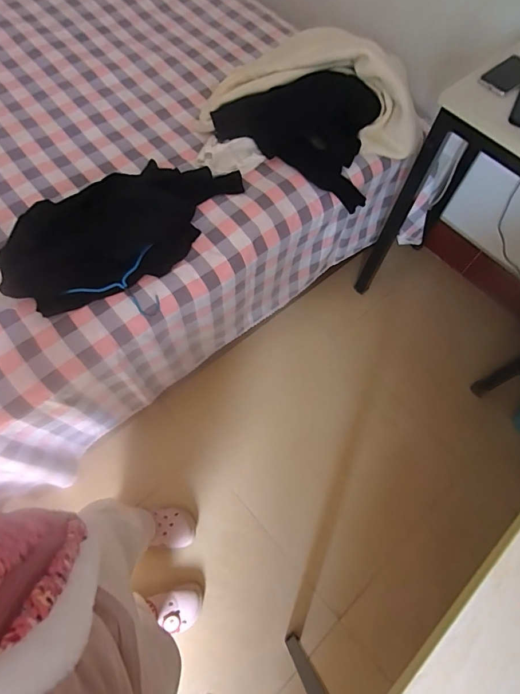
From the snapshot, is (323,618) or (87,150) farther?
(323,618)

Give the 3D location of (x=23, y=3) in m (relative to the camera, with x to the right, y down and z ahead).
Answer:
(-0.739, -1.077, 1.271)

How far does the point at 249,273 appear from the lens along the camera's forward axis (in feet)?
3.26

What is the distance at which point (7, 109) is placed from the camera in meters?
1.09

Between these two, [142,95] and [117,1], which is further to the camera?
[117,1]

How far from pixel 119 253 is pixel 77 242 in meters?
0.09

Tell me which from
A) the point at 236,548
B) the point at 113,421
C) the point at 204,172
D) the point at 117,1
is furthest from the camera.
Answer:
the point at 117,1

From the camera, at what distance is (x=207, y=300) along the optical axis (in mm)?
921

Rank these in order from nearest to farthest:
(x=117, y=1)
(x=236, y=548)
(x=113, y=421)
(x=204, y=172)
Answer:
1. (x=204, y=172)
2. (x=113, y=421)
3. (x=236, y=548)
4. (x=117, y=1)

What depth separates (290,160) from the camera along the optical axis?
1.03 meters

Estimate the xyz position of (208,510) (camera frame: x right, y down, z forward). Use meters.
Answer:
(-0.162, 0.521, 1.254)

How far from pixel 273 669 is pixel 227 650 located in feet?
0.44

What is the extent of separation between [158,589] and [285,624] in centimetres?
37.5

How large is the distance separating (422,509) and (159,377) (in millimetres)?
957

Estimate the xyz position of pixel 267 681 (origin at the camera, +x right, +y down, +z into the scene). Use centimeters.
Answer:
(2.0, 89.5, 104.7)

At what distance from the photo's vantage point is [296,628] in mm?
1104

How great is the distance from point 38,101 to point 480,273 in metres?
1.59

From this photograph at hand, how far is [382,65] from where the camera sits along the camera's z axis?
94.5cm

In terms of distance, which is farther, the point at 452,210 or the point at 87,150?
the point at 452,210

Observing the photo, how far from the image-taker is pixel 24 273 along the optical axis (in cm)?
79.5

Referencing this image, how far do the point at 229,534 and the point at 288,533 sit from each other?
191 mm

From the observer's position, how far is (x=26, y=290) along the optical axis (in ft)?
2.59

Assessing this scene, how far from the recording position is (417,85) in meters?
1.43
